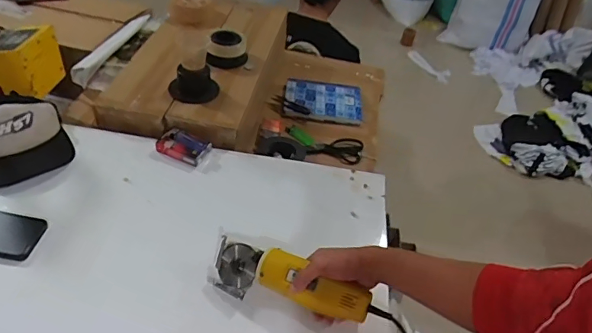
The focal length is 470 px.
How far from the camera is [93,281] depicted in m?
0.739

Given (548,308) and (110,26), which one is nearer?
(548,308)

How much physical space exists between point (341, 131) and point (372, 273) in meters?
0.560

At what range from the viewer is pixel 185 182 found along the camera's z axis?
90.3 centimetres

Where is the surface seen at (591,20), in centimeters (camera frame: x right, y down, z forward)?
(138.8, -68.7, 221.3)

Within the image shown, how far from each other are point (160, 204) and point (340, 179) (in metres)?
0.343

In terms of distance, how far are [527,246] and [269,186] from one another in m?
1.503

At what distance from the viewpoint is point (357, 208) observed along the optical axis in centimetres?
90.0

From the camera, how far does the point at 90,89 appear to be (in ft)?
4.067

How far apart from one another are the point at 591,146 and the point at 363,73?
1336 millimetres

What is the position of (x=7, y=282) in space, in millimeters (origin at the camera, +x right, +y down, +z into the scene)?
(-428, 172, 696)

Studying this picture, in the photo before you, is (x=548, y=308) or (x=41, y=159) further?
(x=41, y=159)

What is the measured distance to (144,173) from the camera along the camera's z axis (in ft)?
2.930

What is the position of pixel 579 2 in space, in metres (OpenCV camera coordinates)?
(1.217, -0.702, 2.016)

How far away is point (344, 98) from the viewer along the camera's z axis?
124.7 centimetres

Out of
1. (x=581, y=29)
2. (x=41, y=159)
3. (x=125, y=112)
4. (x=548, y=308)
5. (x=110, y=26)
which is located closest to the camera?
(x=548, y=308)

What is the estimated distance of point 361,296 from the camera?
66.0cm

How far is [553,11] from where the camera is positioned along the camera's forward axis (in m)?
2.162

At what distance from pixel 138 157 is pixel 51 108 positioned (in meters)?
0.196

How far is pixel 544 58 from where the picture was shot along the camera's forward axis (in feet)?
7.729

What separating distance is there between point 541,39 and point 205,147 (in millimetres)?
1983

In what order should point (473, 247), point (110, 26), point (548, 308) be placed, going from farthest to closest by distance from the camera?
point (473, 247), point (110, 26), point (548, 308)

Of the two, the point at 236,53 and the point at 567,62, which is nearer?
the point at 236,53
